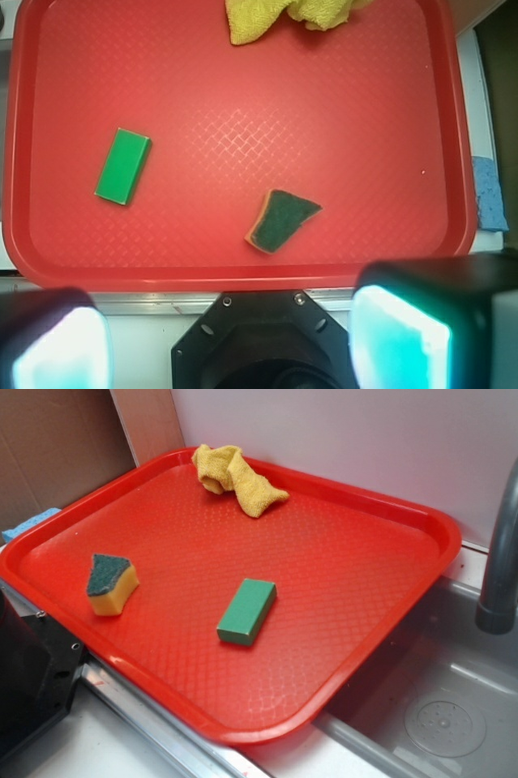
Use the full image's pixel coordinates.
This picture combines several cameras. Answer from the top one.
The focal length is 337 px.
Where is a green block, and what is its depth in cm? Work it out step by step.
Location: (122, 165)
Opposite edges: (110, 200), (135, 133)
Size in pixels = √((135 - 110)² + (200 - 133)²) = 72 px
Real size ≈ 6.1 cm
Distance = focal length · real size / size in pixels = 337 · 6.1 / 72 = 28.6 cm
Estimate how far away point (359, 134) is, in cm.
30.6
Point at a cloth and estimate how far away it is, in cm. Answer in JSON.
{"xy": [298, 0], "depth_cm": 27.7}
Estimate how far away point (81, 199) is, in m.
0.298
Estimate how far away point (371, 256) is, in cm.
29.5
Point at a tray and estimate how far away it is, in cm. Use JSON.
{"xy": [229, 274], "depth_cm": 28.6}
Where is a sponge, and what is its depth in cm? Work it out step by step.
Location: (281, 220)
Opposite edges: (250, 244), (299, 197)
Size in pixels = √((299 - 250)² + (244 - 197)²) = 68 px
Real size ≈ 5.6 cm
Distance = focal length · real size / size in pixels = 337 · 5.6 / 68 = 27.8 cm
